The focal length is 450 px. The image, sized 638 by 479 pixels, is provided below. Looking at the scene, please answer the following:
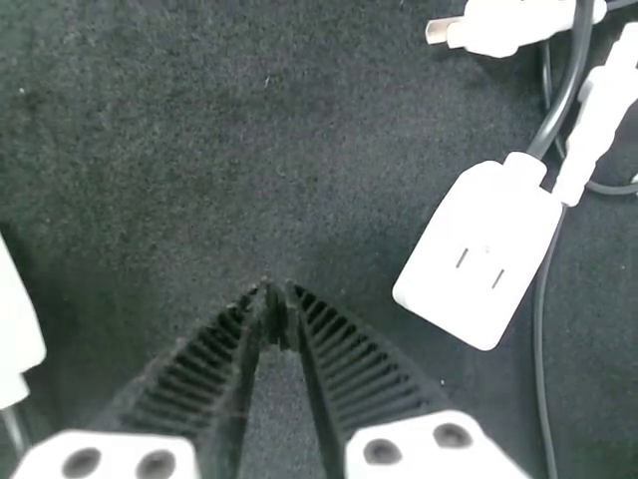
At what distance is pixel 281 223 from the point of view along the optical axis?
0.145 m

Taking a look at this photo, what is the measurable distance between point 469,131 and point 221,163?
0.080 metres

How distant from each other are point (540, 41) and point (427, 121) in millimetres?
43

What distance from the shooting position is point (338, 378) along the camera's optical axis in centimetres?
9.4

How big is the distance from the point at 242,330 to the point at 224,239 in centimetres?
4.4

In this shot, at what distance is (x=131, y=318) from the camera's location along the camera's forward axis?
14.5 cm

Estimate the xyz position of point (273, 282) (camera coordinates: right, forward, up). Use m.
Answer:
(-0.012, 0.142, -0.016)

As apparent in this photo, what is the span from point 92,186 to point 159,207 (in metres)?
0.022

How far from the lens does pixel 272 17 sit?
14.4cm

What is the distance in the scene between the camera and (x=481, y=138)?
14.7 cm

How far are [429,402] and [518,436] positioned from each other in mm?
85

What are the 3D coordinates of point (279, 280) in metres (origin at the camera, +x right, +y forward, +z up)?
(-0.011, 0.146, -0.015)

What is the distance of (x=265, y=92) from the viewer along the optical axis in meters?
0.144

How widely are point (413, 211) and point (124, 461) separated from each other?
0.106 meters

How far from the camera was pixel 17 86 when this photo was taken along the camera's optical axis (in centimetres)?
14.2

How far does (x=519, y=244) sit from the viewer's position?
12.9 cm

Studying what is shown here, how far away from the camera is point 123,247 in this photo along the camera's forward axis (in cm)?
14.4

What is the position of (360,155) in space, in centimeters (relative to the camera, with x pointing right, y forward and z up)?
(1.5, 14.6, 2.5)
